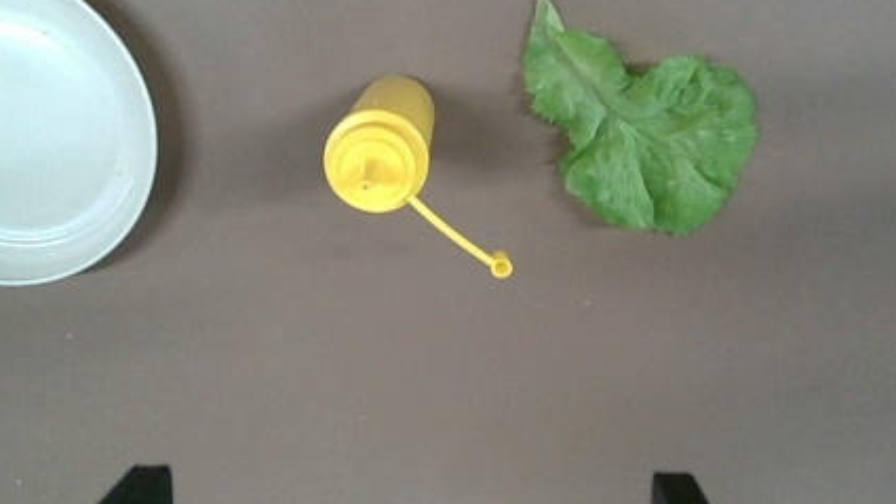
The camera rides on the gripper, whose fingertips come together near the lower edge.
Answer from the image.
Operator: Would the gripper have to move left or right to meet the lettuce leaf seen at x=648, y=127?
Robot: right
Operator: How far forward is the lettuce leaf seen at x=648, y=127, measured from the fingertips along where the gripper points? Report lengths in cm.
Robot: 34.3
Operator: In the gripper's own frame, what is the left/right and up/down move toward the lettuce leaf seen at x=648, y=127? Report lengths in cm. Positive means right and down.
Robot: 12.1, -6.1
